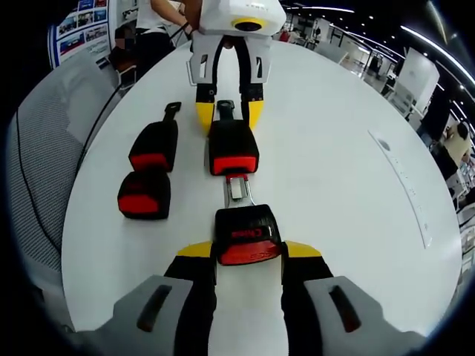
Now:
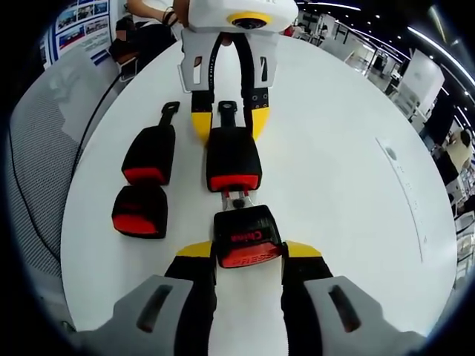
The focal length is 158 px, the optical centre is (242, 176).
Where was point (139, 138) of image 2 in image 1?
[145, 131]
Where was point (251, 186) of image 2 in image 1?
[250, 169]
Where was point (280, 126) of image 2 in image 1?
[275, 120]
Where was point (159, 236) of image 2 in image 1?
[163, 215]
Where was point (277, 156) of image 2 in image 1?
[274, 145]
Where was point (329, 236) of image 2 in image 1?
[327, 217]
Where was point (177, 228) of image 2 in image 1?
[179, 210]
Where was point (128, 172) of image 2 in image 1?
[135, 159]
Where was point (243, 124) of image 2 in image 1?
[241, 117]
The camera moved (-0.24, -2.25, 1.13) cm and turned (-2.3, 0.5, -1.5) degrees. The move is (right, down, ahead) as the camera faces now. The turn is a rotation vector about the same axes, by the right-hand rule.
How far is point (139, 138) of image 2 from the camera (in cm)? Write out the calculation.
In image 1: (145, 131)
Lens distortion: too large to triangulate
Depth ≈ 14.8 cm
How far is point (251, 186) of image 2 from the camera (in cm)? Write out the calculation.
In image 1: (250, 169)
Lens distortion: small
Corrected for the turn = (250, 169) rotated by (2.3, -0.5, 1.5) degrees = (249, 163)
Parallax in y = 163 − 186 = -23 px
Pixels from centre = 163 − 176 = -13 px
Depth = (focal length × move down − pixels from centre × move ahead) / parallax = (158 × (-2.25) − (-13) × 1.13) / (-23) = (-355.5 − (-14.69)) / (-23) = -340.81 / (-23) = 14.8 cm
